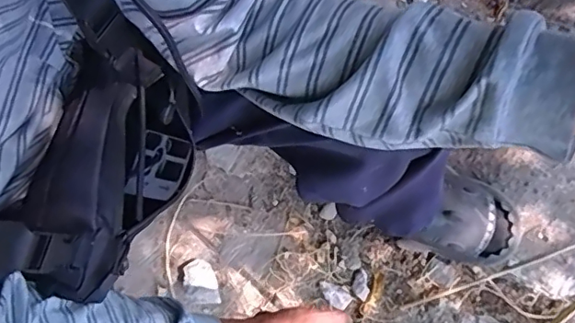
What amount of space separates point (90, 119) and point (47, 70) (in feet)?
0.27

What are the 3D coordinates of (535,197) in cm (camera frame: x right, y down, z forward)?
(40.5, 5.8, 89.4)

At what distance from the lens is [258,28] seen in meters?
0.38

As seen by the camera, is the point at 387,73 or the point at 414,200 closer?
the point at 387,73

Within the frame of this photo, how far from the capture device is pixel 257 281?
0.93 metres

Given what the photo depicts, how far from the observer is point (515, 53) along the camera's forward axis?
0.971 ft

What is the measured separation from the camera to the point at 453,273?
0.92m

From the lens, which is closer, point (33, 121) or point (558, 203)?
point (33, 121)

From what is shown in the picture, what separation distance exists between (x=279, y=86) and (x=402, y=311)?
0.63 meters

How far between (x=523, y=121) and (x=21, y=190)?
46.7 cm

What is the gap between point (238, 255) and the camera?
0.93 meters

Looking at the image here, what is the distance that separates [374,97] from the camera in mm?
351

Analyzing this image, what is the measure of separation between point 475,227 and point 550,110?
56.8 cm

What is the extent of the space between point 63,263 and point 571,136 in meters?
0.36

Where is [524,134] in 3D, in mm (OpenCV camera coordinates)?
(145, -16, 333)

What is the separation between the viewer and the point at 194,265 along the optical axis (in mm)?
910

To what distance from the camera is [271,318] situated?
590mm

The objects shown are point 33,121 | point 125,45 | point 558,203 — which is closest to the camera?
point 125,45

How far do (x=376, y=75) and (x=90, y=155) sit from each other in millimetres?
244

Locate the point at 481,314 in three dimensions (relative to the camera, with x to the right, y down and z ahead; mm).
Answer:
(322, 254, 907)

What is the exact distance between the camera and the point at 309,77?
1.222 ft

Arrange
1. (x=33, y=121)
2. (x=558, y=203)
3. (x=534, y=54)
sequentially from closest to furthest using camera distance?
(x=534, y=54), (x=33, y=121), (x=558, y=203)
